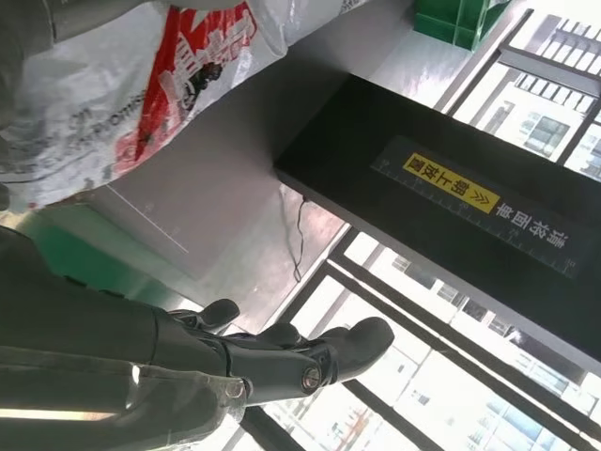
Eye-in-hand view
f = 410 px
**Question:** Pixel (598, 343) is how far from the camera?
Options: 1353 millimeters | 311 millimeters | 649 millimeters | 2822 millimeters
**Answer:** 311 millimeters

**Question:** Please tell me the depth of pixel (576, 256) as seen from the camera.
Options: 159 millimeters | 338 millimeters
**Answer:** 338 millimeters

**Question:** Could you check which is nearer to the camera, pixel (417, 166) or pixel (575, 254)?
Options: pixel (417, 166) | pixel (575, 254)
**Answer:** pixel (575, 254)

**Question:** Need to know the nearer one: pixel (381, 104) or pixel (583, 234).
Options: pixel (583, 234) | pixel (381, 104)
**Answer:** pixel (583, 234)

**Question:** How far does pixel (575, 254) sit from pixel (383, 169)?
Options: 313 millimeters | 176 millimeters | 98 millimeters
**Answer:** 176 millimeters

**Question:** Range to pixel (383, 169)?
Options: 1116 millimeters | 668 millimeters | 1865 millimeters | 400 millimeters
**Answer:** 400 millimeters

